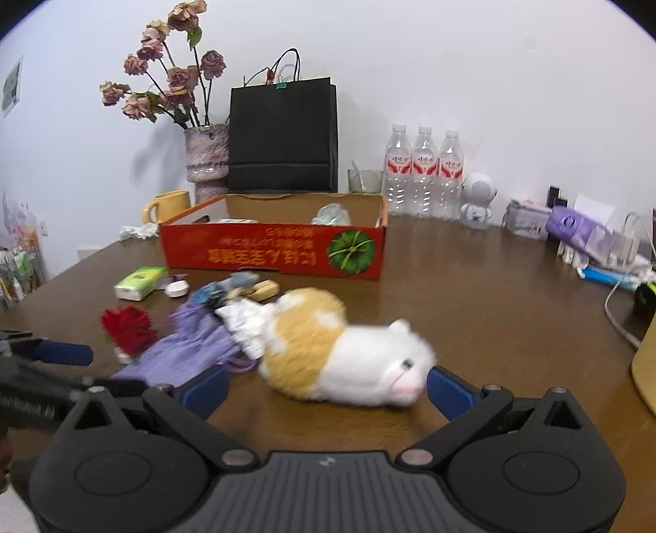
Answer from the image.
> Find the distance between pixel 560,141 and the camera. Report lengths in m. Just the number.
0.54
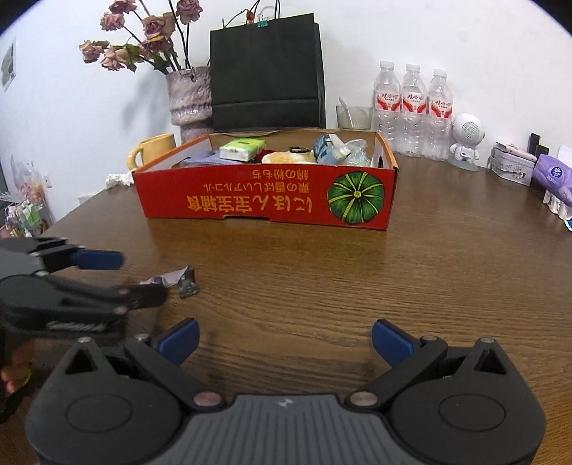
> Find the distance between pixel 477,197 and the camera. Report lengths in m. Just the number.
0.35
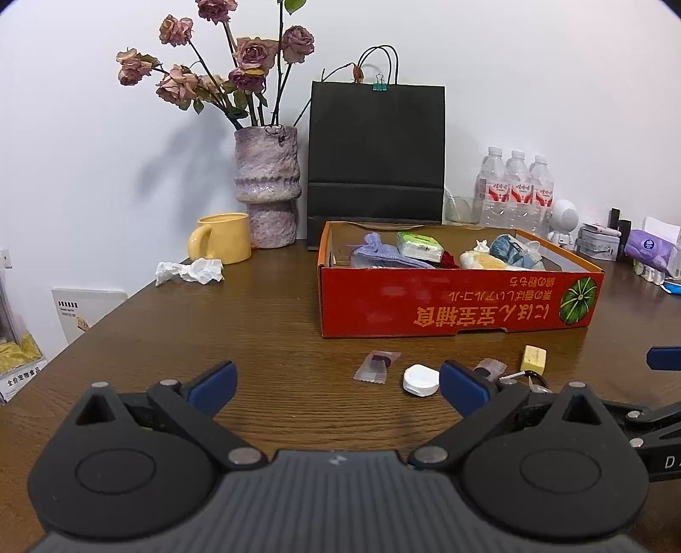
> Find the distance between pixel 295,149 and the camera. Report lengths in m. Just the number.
0.57
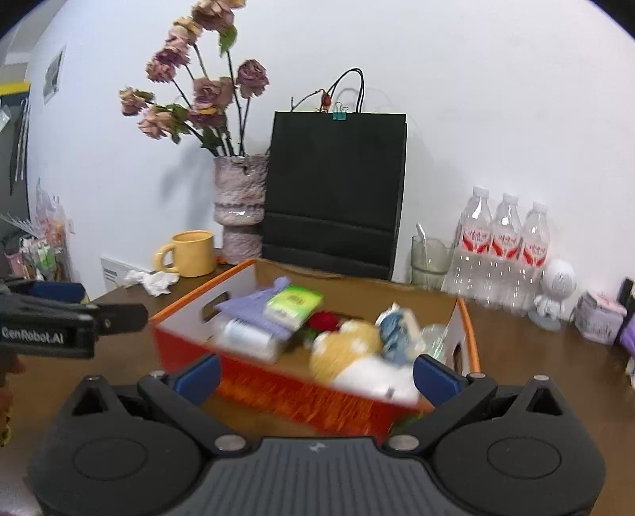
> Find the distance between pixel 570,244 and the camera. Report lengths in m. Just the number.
0.44
